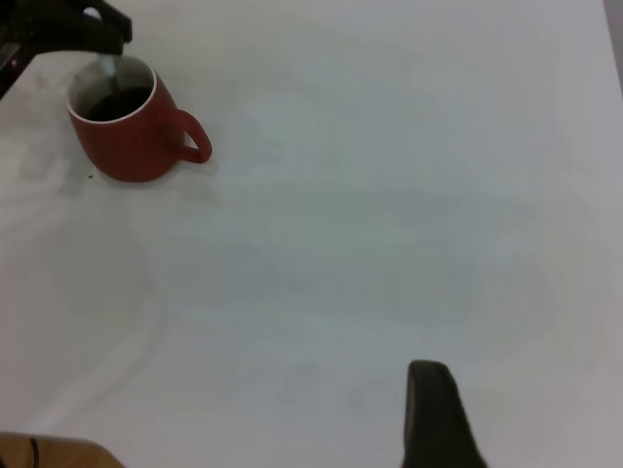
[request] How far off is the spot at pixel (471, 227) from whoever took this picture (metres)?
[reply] 0.537 metres
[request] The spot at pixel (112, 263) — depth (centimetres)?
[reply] 54.1 centimetres
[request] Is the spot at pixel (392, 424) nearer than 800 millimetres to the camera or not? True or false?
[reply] True
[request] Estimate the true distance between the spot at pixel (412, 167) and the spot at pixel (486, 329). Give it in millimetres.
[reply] 173 millimetres
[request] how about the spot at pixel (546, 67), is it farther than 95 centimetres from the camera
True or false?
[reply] False
